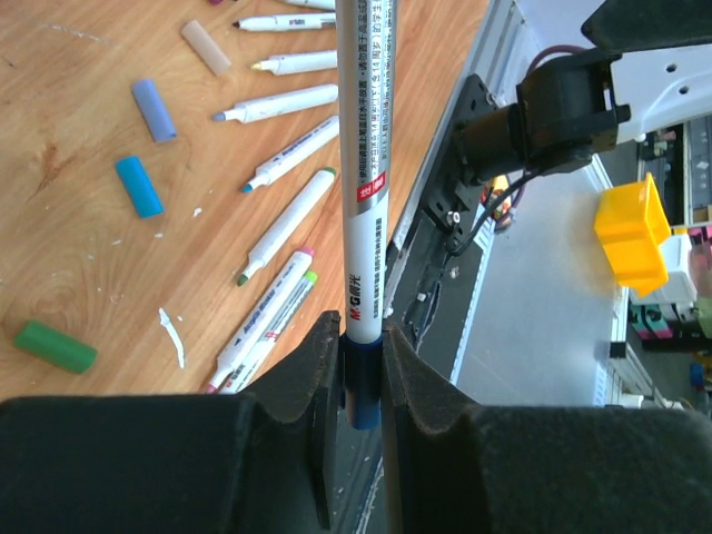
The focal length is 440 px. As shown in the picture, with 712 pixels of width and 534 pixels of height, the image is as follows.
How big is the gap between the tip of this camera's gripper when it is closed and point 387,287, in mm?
205

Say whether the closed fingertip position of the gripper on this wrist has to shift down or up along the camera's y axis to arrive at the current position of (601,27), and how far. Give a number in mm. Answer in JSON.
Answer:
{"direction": "up", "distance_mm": 93}

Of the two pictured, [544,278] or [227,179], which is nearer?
[227,179]

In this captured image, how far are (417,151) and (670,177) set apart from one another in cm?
487.6

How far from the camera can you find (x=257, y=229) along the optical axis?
0.274 m

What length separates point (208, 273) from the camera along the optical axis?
0.249m

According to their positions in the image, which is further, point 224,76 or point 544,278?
point 544,278

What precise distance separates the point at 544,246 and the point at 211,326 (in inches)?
18.48

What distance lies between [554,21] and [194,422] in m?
0.740

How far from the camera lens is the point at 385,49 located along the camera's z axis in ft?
0.245

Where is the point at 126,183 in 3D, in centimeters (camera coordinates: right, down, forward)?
(-12.0, -4.5, 21.9)

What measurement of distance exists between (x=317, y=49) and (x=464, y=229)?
0.687 ft

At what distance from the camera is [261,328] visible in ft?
0.852

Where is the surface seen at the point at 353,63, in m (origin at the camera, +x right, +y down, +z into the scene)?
(-0.002, -0.036, 0.075)

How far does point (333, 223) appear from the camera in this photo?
0.320m

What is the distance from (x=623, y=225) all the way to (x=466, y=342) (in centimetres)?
44.6

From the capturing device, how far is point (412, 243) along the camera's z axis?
0.382 m

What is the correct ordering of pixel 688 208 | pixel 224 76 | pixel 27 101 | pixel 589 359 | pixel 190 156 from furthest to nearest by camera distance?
pixel 688 208 → pixel 589 359 → pixel 224 76 → pixel 190 156 → pixel 27 101

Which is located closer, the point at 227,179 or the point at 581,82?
the point at 227,179

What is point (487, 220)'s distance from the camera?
1.578 feet

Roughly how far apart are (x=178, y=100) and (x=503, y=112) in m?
0.283

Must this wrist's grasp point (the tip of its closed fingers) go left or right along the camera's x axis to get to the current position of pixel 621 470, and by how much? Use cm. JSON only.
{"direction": "right", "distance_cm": 1.9}

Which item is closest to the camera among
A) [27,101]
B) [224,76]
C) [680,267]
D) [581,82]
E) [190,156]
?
[27,101]

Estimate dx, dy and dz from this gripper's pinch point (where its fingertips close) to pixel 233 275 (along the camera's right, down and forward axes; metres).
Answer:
(-0.077, -0.016, 0.110)

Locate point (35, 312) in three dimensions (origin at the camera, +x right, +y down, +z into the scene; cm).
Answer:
(-14.5, 1.8, 19.0)

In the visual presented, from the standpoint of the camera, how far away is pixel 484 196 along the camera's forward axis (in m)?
0.470

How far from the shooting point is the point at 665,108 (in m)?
0.310
